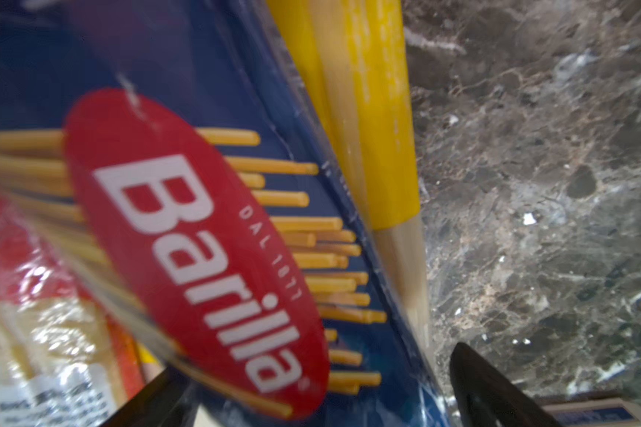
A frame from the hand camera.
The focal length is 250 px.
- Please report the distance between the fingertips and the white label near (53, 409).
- About 106 millimeters
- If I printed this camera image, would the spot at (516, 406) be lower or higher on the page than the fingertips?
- Lower
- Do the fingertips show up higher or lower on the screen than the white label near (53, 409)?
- Higher
